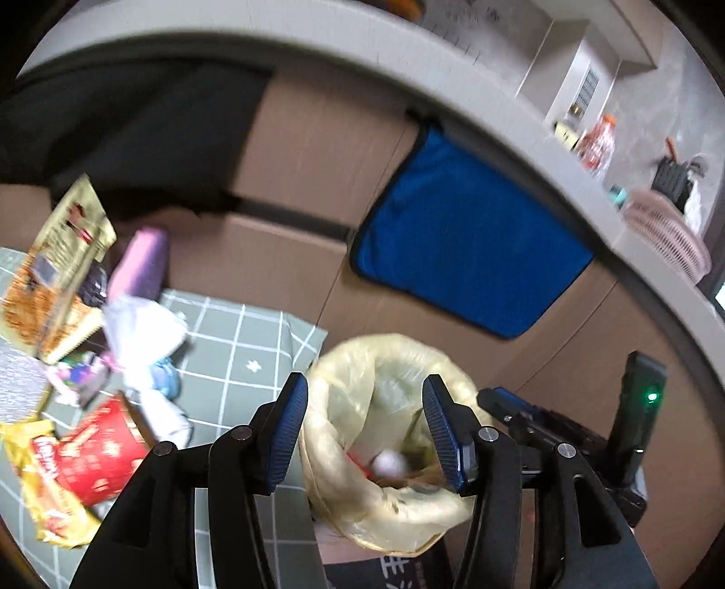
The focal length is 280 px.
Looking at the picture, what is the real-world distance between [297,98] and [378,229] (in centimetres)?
15.6

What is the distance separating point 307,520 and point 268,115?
351 millimetres

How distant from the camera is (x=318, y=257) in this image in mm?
308

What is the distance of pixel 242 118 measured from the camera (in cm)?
18.4

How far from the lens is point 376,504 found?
184mm

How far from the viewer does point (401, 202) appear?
265 millimetres

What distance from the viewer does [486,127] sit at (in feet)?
0.68

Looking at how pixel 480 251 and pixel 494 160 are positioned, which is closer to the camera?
pixel 494 160

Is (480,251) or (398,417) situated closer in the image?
(480,251)

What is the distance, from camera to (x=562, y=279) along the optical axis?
1.235 ft

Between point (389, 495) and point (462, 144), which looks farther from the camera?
point (462, 144)

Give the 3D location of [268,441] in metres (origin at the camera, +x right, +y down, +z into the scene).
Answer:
(-0.028, 0.040, 0.073)

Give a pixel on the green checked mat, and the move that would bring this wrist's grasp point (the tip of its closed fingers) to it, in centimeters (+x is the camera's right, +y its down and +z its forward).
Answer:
[235, 345], offset (-13.8, 0.7, 14.8)

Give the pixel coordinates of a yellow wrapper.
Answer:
(50, 499)

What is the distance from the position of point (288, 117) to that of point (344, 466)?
12.19 inches

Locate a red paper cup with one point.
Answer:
(97, 458)

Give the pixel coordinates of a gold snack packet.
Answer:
(54, 267)

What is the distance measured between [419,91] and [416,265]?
0.641ft

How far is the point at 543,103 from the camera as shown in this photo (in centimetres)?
50.8

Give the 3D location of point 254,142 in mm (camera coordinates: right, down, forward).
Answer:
(-101, -153, 214)

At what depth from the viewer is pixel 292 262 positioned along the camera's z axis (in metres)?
0.31
